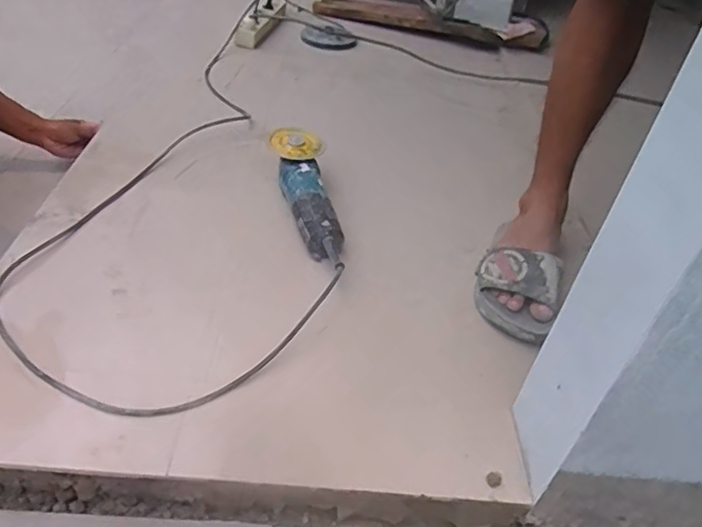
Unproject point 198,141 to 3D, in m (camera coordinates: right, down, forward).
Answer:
(-0.277, -0.222, 1.056)

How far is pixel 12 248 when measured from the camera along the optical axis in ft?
2.627

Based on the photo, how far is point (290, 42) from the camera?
151.9 centimetres

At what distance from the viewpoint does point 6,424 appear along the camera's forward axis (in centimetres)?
60.5

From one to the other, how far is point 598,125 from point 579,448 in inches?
19.20

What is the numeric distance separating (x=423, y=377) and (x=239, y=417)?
23.2 centimetres

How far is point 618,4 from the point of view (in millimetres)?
715

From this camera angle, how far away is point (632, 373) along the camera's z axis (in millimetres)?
468

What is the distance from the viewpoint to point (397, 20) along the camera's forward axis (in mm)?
1687

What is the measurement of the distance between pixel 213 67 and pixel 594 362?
1.129m

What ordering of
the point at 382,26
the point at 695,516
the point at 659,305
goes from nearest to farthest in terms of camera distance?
the point at 659,305, the point at 695,516, the point at 382,26

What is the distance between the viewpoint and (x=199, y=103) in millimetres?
1111

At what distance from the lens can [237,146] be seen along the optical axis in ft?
3.509

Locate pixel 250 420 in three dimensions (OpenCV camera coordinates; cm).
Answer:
(-11.1, 17.4, 64.4)

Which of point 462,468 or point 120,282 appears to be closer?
point 462,468

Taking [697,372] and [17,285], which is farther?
[17,285]

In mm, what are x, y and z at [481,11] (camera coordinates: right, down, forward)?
(362, -699, 1609)

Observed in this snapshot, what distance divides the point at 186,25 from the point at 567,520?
180.9 centimetres

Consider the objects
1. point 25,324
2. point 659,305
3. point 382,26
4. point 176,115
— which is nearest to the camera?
point 659,305

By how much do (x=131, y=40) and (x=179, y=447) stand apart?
156.5 cm

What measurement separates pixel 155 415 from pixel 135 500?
0.104 metres

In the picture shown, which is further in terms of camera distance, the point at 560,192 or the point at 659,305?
the point at 560,192

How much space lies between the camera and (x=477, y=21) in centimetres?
161.8
